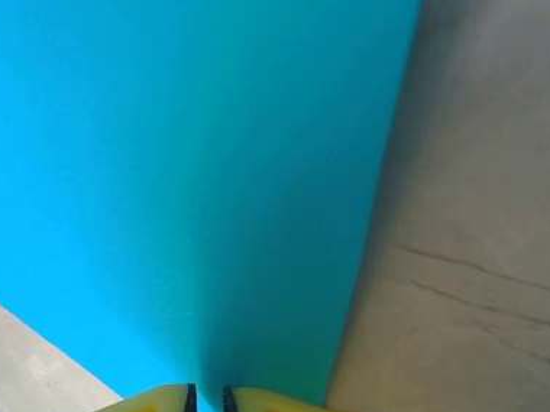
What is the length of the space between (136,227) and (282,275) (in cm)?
2.6

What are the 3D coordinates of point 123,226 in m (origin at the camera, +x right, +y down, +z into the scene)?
(-0.023, 0.003, 0.085)

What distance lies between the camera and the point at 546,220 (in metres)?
0.053

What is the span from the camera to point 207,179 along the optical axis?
7.1 centimetres

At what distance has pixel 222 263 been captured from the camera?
7.7 centimetres

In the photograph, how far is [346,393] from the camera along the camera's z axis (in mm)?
78

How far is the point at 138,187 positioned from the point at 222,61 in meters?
0.026

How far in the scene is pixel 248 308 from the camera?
0.256 ft

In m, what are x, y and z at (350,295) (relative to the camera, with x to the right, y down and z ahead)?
(0.009, 0.010, 0.068)

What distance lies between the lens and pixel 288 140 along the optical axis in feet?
0.201

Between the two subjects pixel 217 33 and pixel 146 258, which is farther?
pixel 146 258

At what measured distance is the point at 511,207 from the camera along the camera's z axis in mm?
54

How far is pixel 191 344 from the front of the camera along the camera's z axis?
0.294ft

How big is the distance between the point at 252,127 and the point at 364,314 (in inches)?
1.02

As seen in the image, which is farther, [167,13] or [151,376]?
[151,376]

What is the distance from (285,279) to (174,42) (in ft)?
0.103

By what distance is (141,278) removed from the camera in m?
0.089

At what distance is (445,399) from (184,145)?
0.142ft

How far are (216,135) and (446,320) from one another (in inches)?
1.29

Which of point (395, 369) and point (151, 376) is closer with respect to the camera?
point (395, 369)

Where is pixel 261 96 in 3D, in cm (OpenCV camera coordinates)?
(-0.2, -1.2, 6.1)
